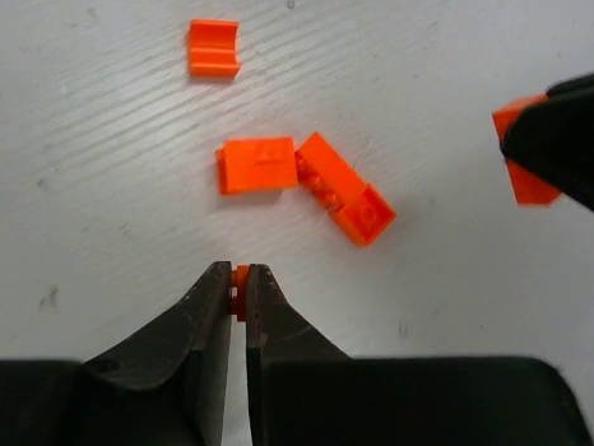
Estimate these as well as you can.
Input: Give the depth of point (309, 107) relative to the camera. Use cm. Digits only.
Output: 17.7
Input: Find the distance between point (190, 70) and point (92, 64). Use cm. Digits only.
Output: 3.1
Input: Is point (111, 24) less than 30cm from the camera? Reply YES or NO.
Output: YES
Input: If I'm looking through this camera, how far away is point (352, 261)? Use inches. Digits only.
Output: 7.0
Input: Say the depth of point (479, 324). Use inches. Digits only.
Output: 7.7
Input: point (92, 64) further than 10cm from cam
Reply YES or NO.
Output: YES
